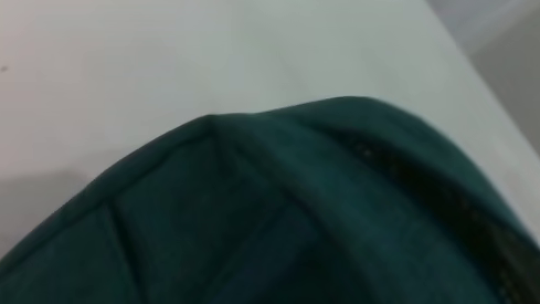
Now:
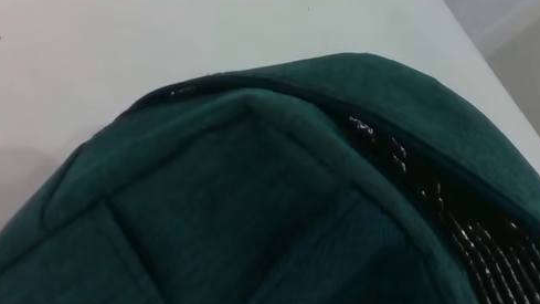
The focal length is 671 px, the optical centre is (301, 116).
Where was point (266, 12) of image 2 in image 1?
[254, 28]
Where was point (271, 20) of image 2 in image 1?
[258, 36]
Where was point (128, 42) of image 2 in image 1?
[123, 65]
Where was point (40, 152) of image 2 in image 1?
[42, 175]
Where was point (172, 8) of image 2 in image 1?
[164, 29]
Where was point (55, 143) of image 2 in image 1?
[56, 166]
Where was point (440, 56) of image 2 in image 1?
[423, 63]
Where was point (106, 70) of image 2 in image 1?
[102, 93]
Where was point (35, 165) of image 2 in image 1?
[38, 188]
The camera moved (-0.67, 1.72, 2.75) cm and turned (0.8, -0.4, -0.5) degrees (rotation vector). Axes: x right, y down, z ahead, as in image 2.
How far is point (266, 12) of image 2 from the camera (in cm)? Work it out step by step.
In image 1: (254, 28)
Lens distortion: small
With the camera's turn undone = (254, 28) rotated by (-0.8, 0.4, 0.5) degrees = (260, 37)
Disparity in y = 37 − 12 = 25 px
Pixels from centre = 37 − 116 = -79 px
Depth = (focal length × move down − pixels from centre × move ahead) / disparity = (671 × 1.72 − (-79) × 2.75) / 25 = (1154.12 − (-217.25)) / 25 = 1371.37 / 25 = 54.9 cm
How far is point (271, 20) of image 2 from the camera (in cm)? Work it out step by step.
In image 1: (258, 36)
Lens distortion: small
With the camera's turn undone = (258, 36) rotated by (-0.8, 0.4, 0.5) degrees = (263, 45)
Disparity in y = 45 − 20 = 25 px
Pixels from centre = 45 − 116 = -71 px
Depth = (focal length × move down − pixels from centre × move ahead) / disparity = (671 × 1.72 − (-71) × 2.75) / 25 = (1154.12 − (-195.25)) / 25 = 1349.37 / 25 = 54.0 cm
